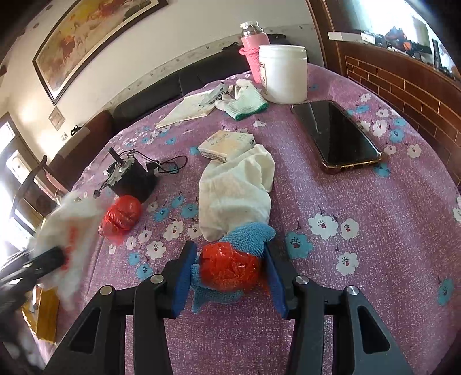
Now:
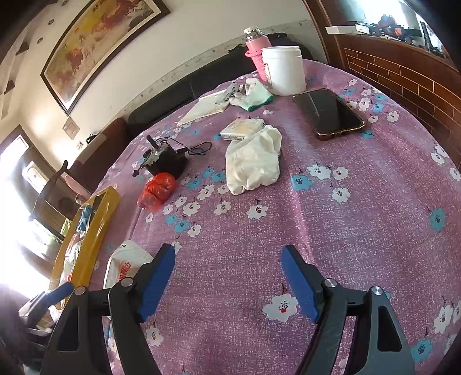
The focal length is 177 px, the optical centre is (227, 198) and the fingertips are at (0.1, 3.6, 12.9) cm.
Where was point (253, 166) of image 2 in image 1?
[236, 206]
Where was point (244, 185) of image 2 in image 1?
[224, 230]
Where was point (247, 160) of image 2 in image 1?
[228, 195]
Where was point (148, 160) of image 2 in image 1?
[111, 178]
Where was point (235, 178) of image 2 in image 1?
[211, 218]
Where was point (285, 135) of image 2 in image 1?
[280, 163]
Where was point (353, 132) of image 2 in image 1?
[367, 166]
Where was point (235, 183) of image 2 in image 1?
[211, 227]
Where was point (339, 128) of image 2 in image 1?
[351, 160]
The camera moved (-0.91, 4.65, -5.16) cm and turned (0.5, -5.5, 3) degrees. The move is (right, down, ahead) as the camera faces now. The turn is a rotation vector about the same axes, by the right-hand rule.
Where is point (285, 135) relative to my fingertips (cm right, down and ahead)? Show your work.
In image 1: (280, 163)
Lens distortion: too large to triangulate
Estimated depth ≈ 22.3 cm
Right of the camera ≈ 7.8 cm
Down from the camera ≈ -8.7 cm
Offset = (right, down, depth) − fingertips = (7.8, -8.7, 22.3) − (0.1, 3.6, 12.9) = (7.7, -12.3, 9.4) cm
Between the fingers? no
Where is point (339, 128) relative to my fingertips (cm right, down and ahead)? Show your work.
In image 1: (351, 160)
Lens distortion: too large to triangulate
Estimated depth ≈ 18.5 cm
Right of the camera ≈ 14.6 cm
Down from the camera ≈ -9.2 cm
Offset = (right, down, depth) − fingertips = (14.6, -9.2, 18.5) − (0.1, 3.6, 12.9) = (14.5, -12.8, 5.6) cm
Between the fingers? no
